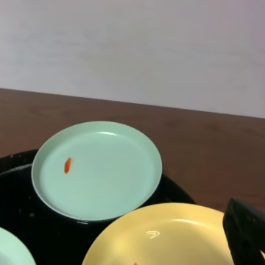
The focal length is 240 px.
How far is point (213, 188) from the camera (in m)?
0.354
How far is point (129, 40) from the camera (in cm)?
53.9
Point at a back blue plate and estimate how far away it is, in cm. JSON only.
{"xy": [95, 171], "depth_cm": 35.8}
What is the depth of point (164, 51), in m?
0.534
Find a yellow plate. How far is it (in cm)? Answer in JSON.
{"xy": [179, 236], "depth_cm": 26.4}
